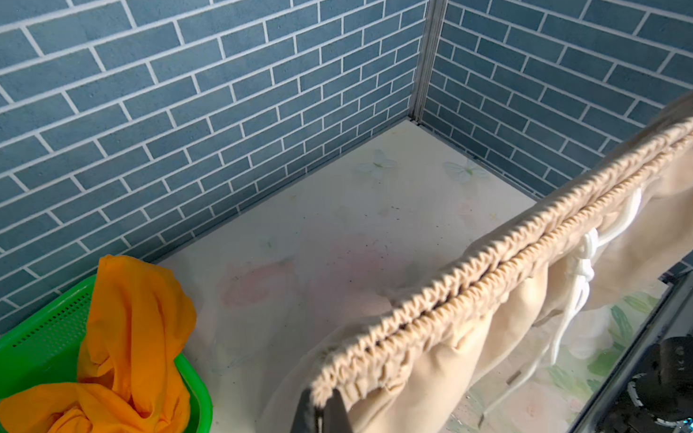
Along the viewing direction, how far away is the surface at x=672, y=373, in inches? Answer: 18.9 inches
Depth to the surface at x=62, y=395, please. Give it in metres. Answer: 0.424 metres
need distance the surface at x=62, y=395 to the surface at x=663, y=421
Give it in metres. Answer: 0.898 metres
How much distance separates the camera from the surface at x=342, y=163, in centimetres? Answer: 90.6 centimetres
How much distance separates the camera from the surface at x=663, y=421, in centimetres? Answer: 52.4 centimetres
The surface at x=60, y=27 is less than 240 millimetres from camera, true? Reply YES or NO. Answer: NO
